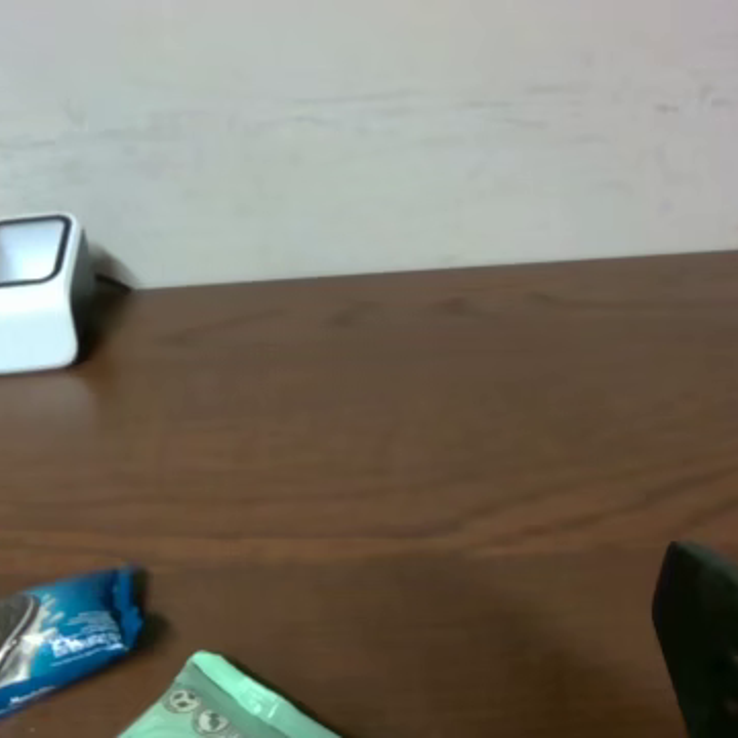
If the pale green packet near column 216, row 706 started tipping sideways toward the boxy white scanner, which side of the pale green packet near column 216, row 706, right or left as the camera sees it, would need a brace?
Left
Discarding the one that sits lower in the picture, which of the blue Oreo packet near column 64, row 626 or the boxy white scanner is kept?
The boxy white scanner
Would the boxy white scanner lead if the boxy white scanner and the pale green packet near column 216, row 706 got reeled in toward the camera together?
No
After swapping the positions of the pale green packet near column 216, row 706 and the boxy white scanner in an editor, which side of the boxy white scanner is the pale green packet near column 216, row 706 on, left or right?
Left
In the camera view, is neither 'the gripper is left of the blue Oreo packet near column 64, row 626' nor 'the blue Oreo packet near column 64, row 626 is right of the gripper' false?
No
Applying a synthetic depth-of-field filter focused right near the lens, which would lose less detail, the pale green packet near column 216, row 706 or the boxy white scanner?
The pale green packet
